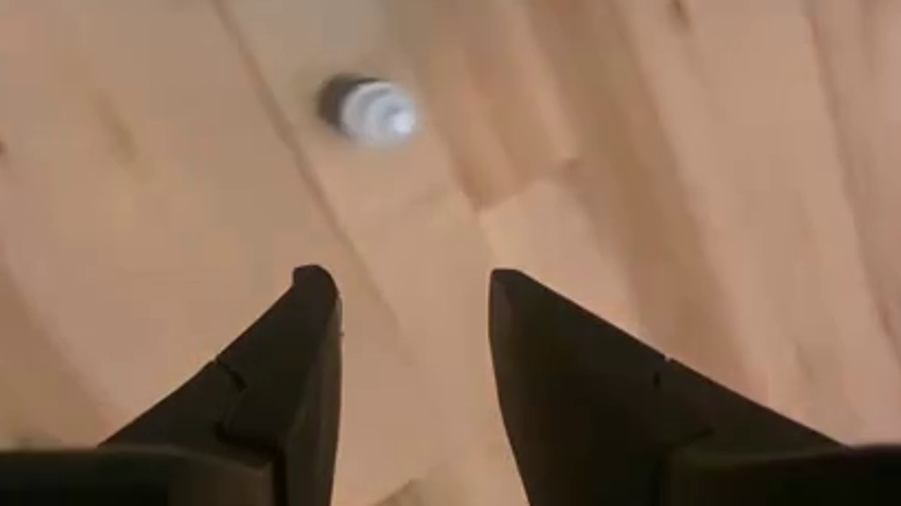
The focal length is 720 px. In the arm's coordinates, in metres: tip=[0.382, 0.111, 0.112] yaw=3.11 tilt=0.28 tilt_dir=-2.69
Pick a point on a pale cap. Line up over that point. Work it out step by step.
Pale cap: pixel (372, 113)
Going straight down, the gripper lands at: (282, 143)
Gap right in the image ≈ 0.018 m
Gap up in the image ≈ 0.015 m
Image right, in the arm's axes = (cos(yaw), sin(yaw)) = (cos(3.11), sin(3.11)) = (-1.000, 0.032)
Image up, in the arm's axes = (-sin(yaw), cos(yaw)) = (-0.032, -1.000)
Move = gap right · image right + gap up · image up = 0.018 · (-1.000, 0.032) + 0.015 · (-0.032, -1.000) = (-0.018, -0.014) m
Target = tip + move = (0.382, 0.111) + (-0.018, -0.014) = (0.364, 0.097) m
Distance to move = √((-0.018)² + (-0.014)²) = 0.023 m
Lined up already (within 0.02 m)? 0.023 ≥ 0.02, so no
